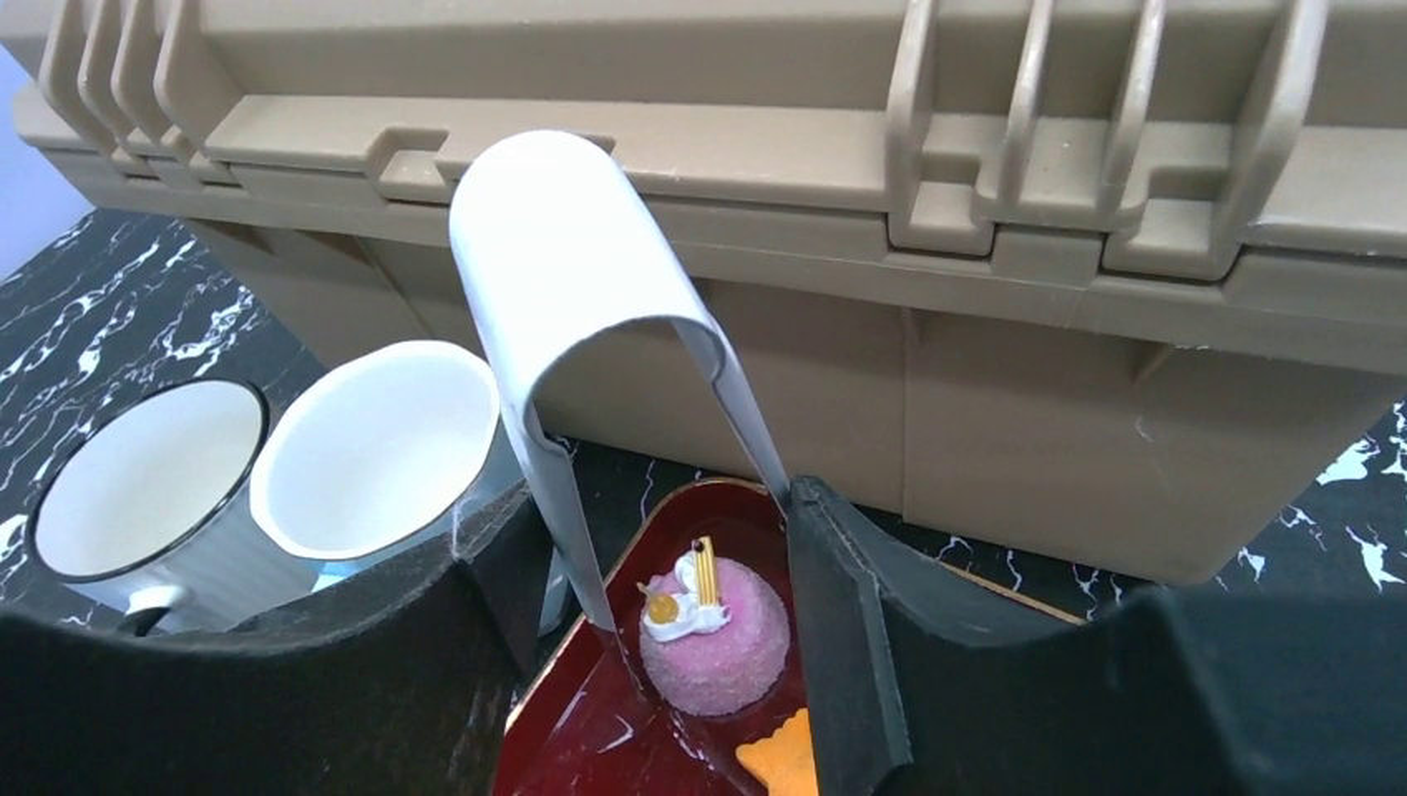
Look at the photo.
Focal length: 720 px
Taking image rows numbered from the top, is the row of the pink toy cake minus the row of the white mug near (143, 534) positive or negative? positive
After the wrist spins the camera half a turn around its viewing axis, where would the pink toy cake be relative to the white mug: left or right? left
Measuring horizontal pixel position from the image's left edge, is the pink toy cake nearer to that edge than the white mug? no
